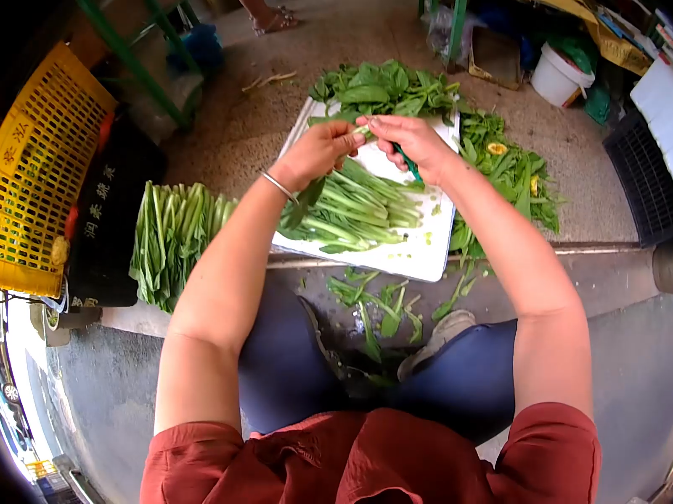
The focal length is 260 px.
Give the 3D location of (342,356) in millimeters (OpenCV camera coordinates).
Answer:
(15, 304, 717)

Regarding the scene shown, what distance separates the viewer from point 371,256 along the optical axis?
52.2 centimetres

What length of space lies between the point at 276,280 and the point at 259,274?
46.9 centimetres

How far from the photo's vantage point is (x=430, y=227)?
51.5 cm

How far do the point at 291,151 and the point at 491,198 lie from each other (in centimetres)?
23.0

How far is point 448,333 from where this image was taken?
1.819 feet

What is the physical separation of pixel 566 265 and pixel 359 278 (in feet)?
2.280

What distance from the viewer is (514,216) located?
8.98 inches

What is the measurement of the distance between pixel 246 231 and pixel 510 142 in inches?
29.44

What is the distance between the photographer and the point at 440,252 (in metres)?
0.495

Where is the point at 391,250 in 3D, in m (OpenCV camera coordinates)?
(0.112, -0.003, 0.521)

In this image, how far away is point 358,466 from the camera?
0.164 meters

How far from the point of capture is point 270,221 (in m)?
0.273

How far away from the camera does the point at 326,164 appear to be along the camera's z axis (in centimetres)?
29.7

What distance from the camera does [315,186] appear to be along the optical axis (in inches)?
13.79

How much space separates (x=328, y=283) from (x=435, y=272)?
0.993 feet

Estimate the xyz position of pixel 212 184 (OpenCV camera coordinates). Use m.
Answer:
(-0.366, -0.201, 0.680)
